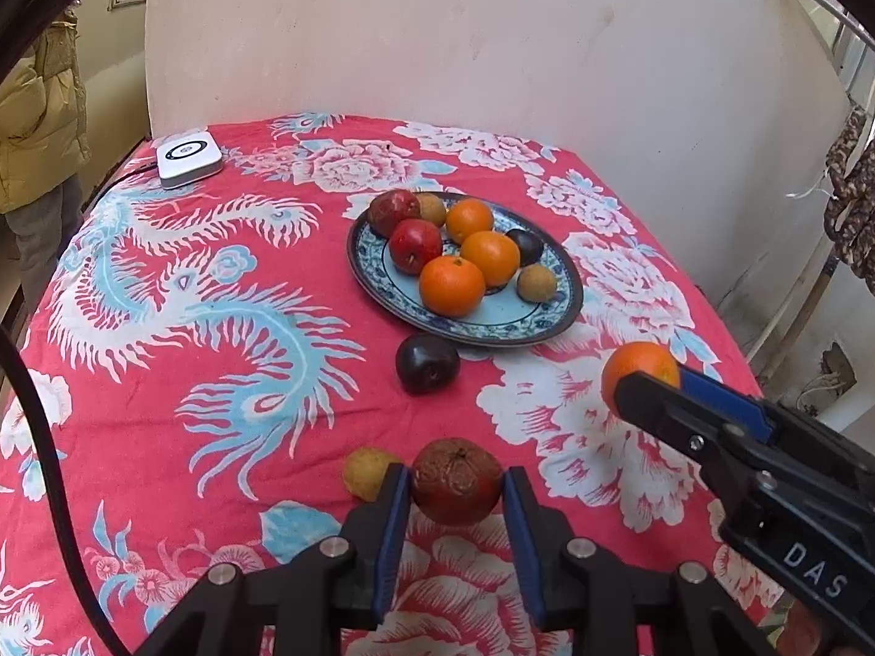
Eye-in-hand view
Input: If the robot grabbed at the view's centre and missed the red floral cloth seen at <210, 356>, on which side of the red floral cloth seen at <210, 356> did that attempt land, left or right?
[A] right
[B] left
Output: [A] right
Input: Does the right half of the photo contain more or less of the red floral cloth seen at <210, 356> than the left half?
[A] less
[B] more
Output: [A] less
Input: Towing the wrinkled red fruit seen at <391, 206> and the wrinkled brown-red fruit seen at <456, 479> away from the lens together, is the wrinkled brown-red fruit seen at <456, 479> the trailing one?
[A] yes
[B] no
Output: [A] yes
